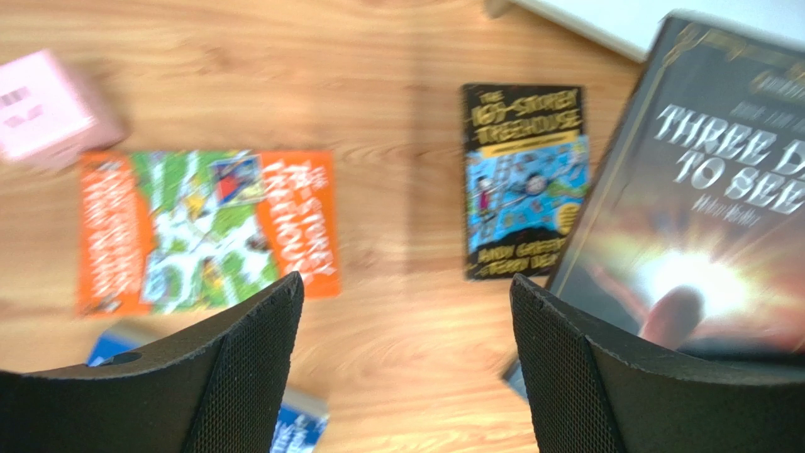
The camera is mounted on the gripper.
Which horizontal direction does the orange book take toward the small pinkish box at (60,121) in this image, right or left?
left
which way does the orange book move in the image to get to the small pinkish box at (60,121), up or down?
up
